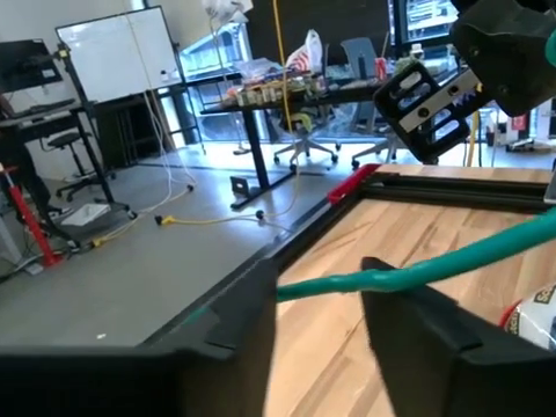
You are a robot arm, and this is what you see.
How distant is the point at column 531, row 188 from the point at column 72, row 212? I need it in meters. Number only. 3.55
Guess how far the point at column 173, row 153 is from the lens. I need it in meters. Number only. 5.04
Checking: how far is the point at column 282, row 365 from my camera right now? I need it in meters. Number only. 0.38
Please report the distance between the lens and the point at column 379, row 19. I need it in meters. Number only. 3.00
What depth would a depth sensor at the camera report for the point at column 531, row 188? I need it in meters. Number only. 0.57
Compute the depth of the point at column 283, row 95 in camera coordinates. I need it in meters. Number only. 2.28
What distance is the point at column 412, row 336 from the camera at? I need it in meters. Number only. 0.07
